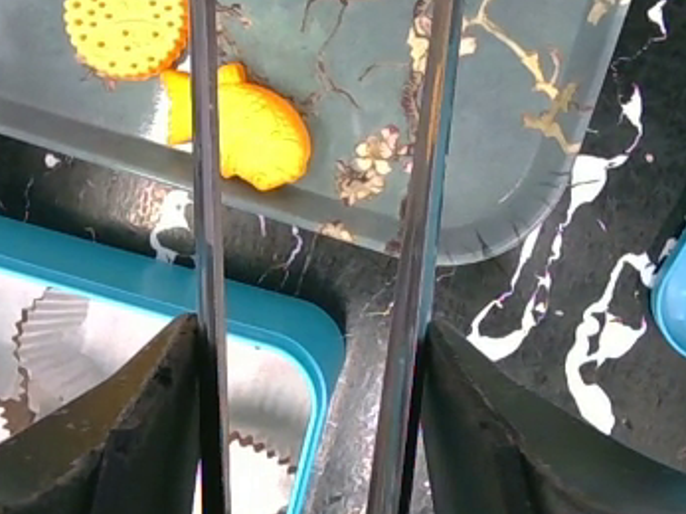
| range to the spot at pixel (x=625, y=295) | 29.2 cm |
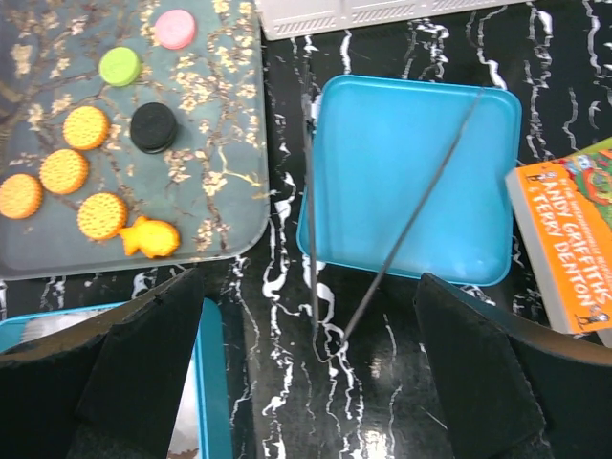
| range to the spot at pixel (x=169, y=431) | 11.9 cm |
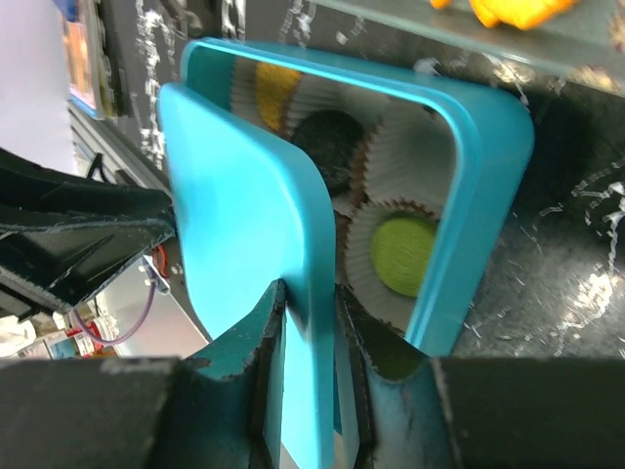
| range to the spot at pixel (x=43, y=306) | 23.5 cm |
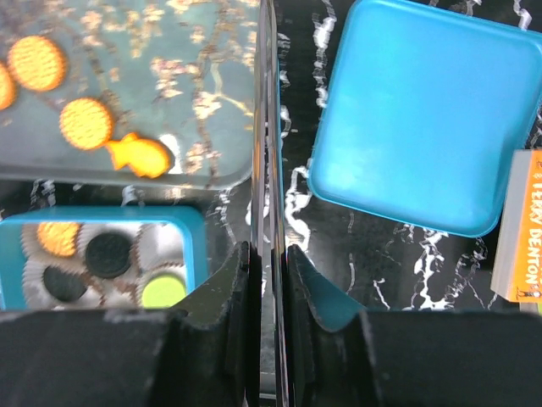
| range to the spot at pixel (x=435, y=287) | 34.1 cm |
